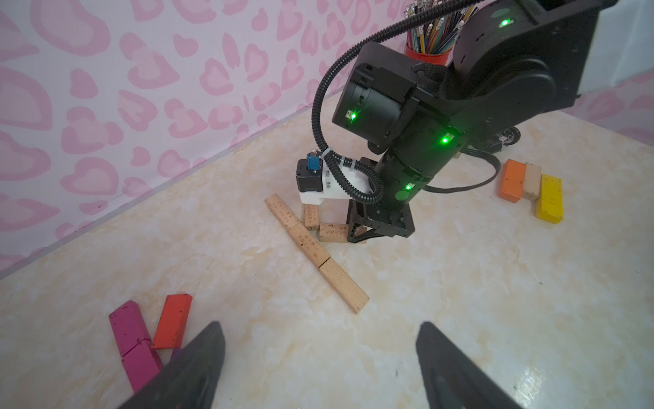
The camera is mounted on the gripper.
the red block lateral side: Left.
